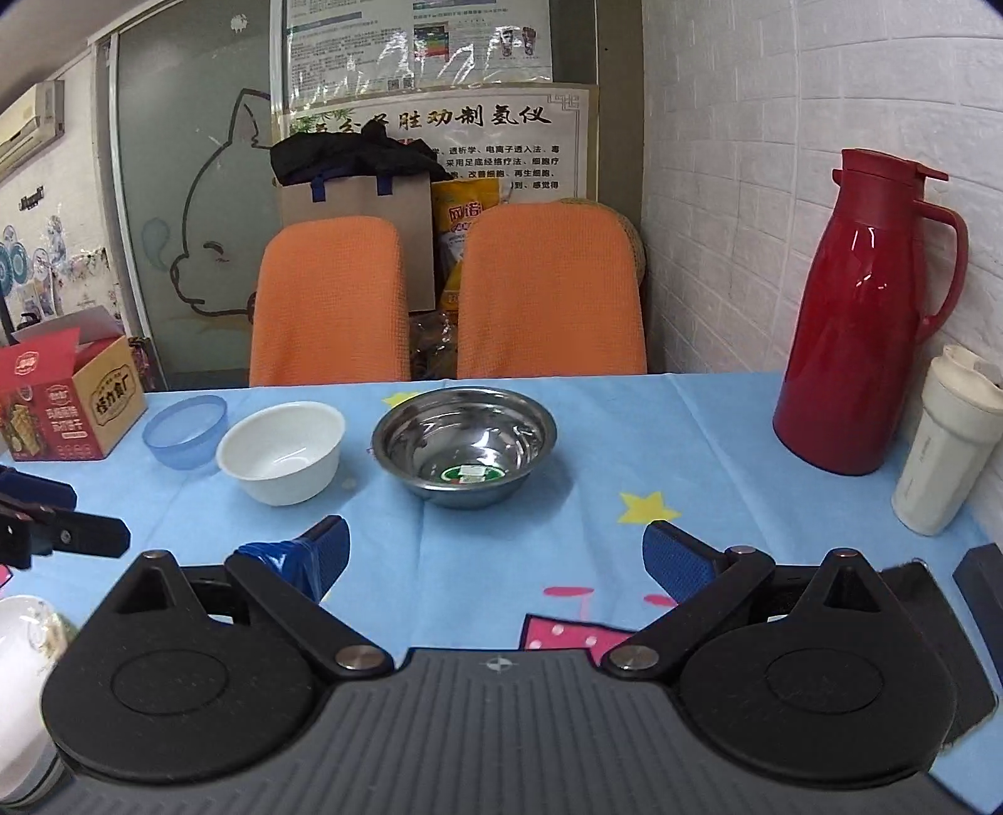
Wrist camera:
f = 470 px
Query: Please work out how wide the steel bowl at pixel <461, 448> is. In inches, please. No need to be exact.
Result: The steel bowl at pixel <461, 448>: about 5 inches.
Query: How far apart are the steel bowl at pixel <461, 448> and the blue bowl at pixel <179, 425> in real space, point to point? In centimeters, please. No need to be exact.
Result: Best guess: 32 centimeters.
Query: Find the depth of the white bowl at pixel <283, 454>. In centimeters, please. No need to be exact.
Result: The depth is 40 centimeters.
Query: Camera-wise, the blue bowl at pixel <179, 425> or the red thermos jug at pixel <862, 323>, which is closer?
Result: Should be the red thermos jug.
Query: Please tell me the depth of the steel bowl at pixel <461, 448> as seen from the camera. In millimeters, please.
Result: Looks like 400 millimeters.
